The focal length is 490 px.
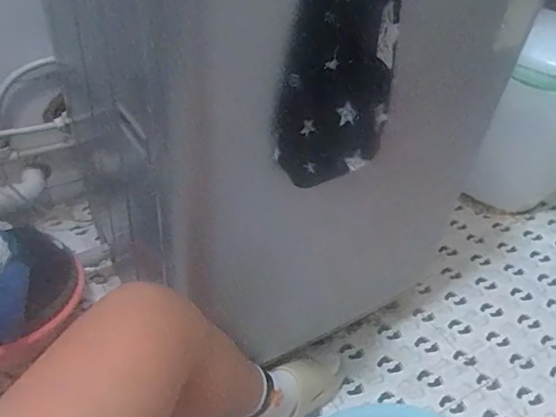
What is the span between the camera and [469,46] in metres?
0.637

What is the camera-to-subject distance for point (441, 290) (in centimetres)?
114.3

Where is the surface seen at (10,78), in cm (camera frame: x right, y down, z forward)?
(-56.0, -27.3, 99.3)

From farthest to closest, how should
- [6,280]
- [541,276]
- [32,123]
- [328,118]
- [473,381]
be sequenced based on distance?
1. [541,276]
2. [32,123]
3. [473,381]
4. [6,280]
5. [328,118]

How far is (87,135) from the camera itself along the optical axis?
1.153 m

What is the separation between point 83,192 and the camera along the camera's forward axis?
1236 mm

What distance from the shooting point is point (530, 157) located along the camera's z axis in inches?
51.02

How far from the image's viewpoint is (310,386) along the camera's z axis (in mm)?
874

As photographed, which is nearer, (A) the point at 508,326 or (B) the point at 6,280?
(B) the point at 6,280

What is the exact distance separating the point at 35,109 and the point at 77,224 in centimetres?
31.2

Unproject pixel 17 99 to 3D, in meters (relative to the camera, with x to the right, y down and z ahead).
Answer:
(-0.567, -0.236, 1.032)

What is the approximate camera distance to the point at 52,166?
1.186 metres

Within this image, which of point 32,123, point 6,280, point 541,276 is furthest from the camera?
point 541,276

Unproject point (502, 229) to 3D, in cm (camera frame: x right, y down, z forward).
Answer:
(57.6, 5.5, 130.5)

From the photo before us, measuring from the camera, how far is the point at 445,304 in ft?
3.643

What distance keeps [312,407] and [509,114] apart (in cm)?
87.8

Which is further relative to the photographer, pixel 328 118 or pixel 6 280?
pixel 6 280

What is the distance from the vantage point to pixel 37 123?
3.572 ft

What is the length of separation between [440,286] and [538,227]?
1.216 feet

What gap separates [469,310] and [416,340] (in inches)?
6.38

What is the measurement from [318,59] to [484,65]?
31.5cm

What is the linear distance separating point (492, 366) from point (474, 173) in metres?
0.550

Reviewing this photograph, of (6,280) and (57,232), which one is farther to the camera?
(57,232)
